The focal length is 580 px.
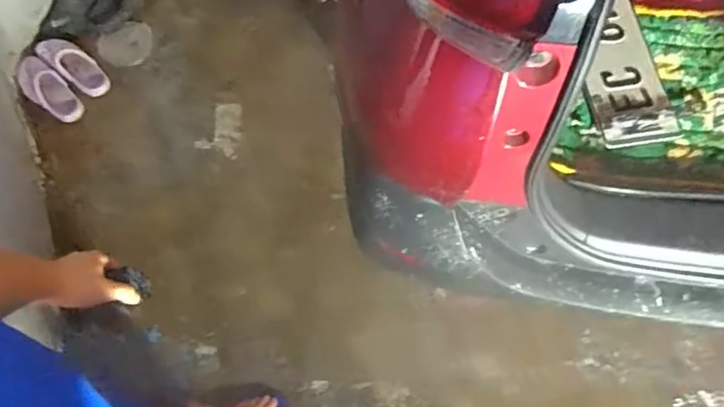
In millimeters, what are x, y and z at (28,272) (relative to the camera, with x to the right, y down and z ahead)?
(-395, 82, 688)

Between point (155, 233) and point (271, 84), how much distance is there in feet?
1.861

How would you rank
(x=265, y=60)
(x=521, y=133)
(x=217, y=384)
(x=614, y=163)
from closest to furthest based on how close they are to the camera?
1. (x=521, y=133)
2. (x=614, y=163)
3. (x=217, y=384)
4. (x=265, y=60)

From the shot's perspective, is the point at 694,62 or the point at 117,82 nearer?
the point at 694,62

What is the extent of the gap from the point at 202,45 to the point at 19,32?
512 millimetres

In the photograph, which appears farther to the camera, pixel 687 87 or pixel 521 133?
pixel 687 87

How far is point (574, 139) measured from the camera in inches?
37.89

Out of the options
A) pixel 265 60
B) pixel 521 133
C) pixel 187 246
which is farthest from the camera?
pixel 265 60

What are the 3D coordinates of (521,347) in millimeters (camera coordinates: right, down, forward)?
(413, 373, 1503)

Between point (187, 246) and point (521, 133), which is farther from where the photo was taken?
point (187, 246)

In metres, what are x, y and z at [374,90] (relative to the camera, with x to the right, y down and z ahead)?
(0.017, -0.153, 0.789)

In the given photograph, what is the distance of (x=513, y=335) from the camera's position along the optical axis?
59.51 inches

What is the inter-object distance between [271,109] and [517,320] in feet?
3.074

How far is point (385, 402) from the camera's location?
1.392 meters

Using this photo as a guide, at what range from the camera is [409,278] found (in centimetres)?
153.1

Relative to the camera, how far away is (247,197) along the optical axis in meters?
1.672

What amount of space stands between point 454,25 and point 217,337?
3.768ft

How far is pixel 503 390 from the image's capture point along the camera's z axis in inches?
58.38

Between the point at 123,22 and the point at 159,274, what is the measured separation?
2.620ft

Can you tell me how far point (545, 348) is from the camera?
149.3 centimetres

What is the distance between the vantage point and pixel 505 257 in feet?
3.014

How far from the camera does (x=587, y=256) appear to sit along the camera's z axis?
90.6 centimetres

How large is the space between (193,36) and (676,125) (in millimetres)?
1451
